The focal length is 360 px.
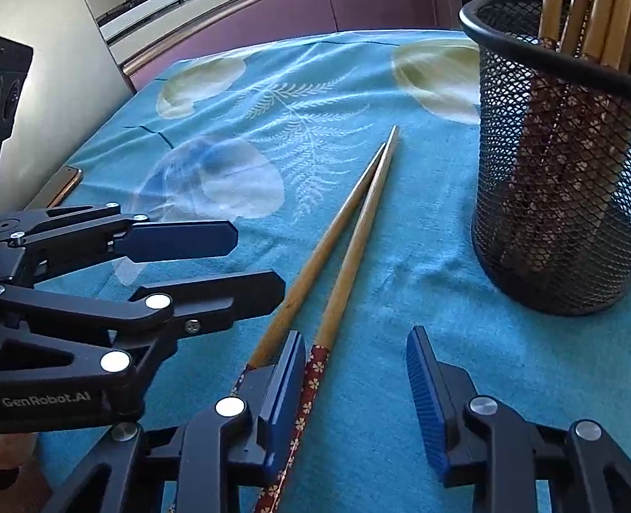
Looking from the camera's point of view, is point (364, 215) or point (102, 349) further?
point (364, 215)

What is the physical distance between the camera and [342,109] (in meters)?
0.242

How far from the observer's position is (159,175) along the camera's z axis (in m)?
0.263

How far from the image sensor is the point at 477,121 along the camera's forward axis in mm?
195

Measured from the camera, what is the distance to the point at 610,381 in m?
0.089

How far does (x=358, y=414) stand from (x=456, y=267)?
71 millimetres

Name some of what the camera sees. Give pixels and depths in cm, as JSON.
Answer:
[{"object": "loose chopsticks", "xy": [351, 259], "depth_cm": 15.5}]

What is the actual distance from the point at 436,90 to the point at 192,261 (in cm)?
20.1

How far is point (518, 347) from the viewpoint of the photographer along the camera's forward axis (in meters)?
0.112

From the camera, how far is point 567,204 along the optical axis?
0.274 feet

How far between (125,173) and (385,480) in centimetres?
31.2

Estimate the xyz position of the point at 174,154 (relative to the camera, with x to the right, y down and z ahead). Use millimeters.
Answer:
(-120, -84, 277)

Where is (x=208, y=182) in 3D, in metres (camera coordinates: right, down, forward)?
(-0.074, -0.050, 0.233)

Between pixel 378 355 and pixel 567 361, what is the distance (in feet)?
0.235

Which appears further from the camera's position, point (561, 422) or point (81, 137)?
point (81, 137)

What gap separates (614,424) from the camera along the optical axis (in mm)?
80

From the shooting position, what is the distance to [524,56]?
0.059m

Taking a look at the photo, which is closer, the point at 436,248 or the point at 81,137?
the point at 436,248
